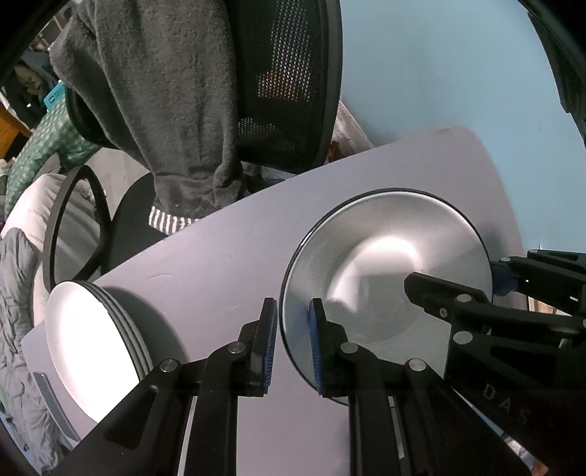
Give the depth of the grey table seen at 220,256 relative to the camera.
19.5 cm.

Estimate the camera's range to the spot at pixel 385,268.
12.8 cm.

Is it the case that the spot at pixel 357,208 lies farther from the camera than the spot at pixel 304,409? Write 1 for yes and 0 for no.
0

